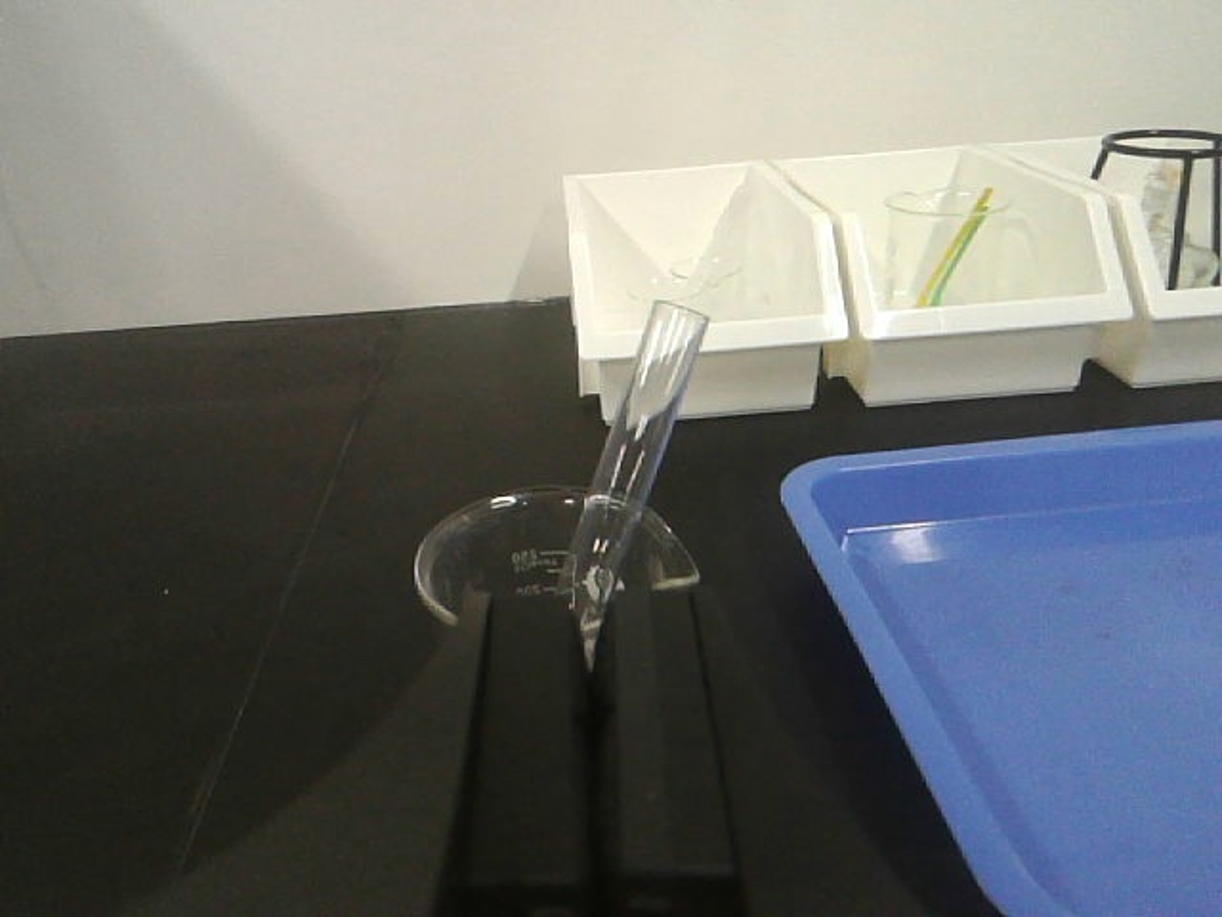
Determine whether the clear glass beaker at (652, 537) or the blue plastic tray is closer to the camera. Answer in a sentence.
The nearer to the camera, of the clear glass beaker at (652, 537) and the blue plastic tray, is the clear glass beaker.

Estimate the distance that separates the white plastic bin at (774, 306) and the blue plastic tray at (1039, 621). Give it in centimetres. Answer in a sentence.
A straight line from the white plastic bin at (774, 306) to the blue plastic tray at (1039, 621) would be 27.8 centimetres long.

